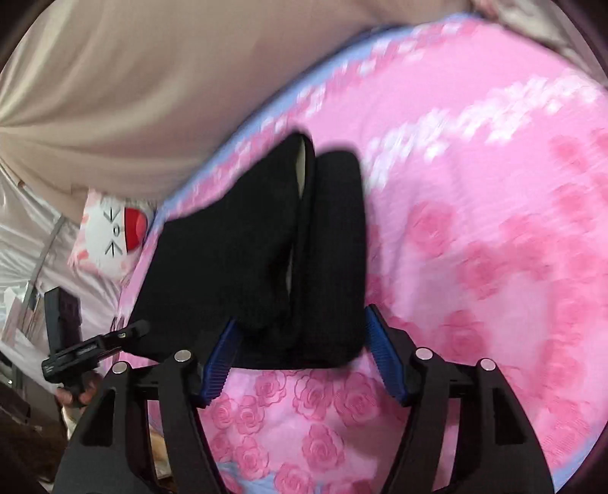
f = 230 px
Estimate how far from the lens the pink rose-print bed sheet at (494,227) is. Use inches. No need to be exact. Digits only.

4

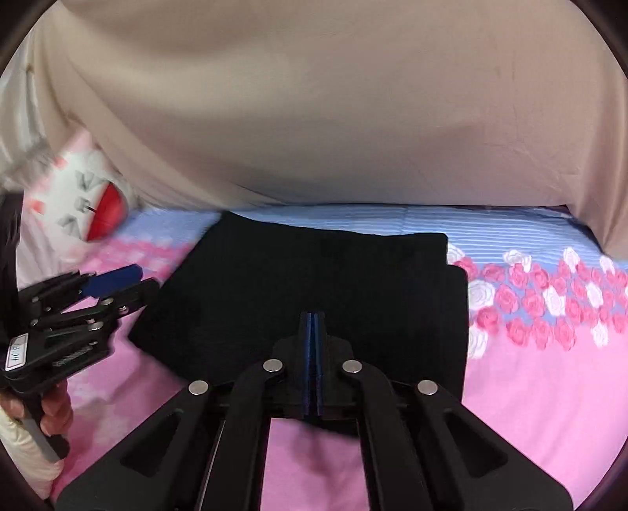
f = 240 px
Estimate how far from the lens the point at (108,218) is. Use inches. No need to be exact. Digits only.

20

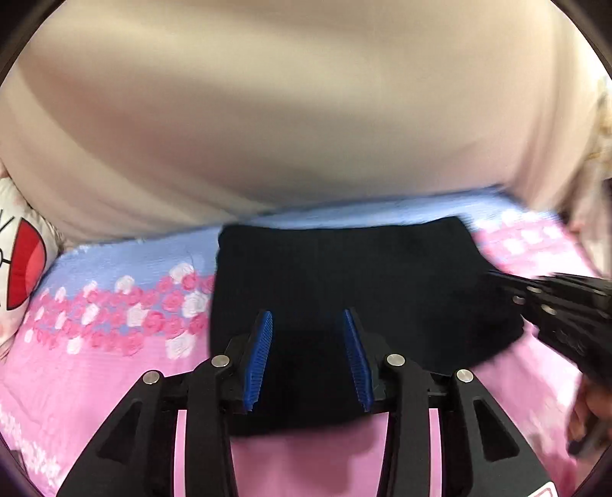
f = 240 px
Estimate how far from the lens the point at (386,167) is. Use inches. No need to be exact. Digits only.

11

